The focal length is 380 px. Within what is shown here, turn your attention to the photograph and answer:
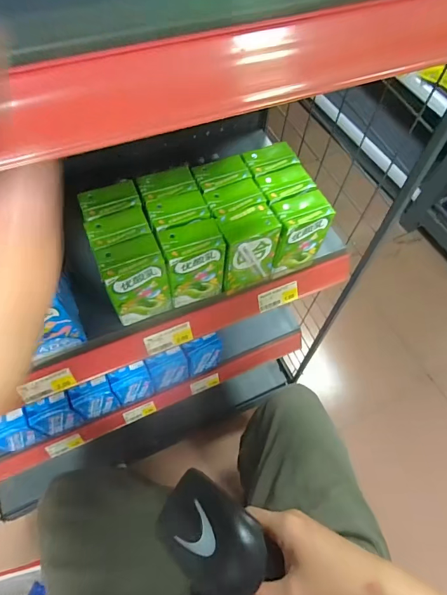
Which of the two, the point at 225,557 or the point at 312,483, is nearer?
the point at 225,557

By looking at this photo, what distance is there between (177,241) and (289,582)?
1.035ft

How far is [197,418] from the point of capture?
40.54 inches

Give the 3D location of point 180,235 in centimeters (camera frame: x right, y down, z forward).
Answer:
(-4.6, -6.6, 39.8)

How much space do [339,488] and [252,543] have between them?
279mm

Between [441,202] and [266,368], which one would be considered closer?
[266,368]

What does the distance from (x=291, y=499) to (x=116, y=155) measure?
56.6cm

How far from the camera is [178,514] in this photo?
0.324 meters

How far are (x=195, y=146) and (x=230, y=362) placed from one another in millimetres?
414

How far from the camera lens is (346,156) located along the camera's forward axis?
489mm

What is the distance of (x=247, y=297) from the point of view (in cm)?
50.2

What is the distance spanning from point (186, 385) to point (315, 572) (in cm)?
46.1

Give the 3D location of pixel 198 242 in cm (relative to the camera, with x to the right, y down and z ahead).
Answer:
(-2.6, -5.8, 39.6)

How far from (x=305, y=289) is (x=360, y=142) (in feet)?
0.742

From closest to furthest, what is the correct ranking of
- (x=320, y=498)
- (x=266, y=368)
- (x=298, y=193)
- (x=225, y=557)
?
(x=225, y=557), (x=298, y=193), (x=320, y=498), (x=266, y=368)

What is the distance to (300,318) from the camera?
0.818 metres

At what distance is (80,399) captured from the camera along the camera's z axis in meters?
0.602

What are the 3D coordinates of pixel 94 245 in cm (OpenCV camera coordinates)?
(-13.5, -5.4, 39.3)

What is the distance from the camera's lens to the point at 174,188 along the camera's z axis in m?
0.436

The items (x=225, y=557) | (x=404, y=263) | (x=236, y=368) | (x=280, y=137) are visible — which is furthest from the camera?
(x=404, y=263)

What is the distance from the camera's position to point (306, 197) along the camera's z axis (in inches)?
16.90

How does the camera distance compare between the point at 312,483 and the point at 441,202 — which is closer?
the point at 312,483

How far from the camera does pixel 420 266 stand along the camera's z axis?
1.434m
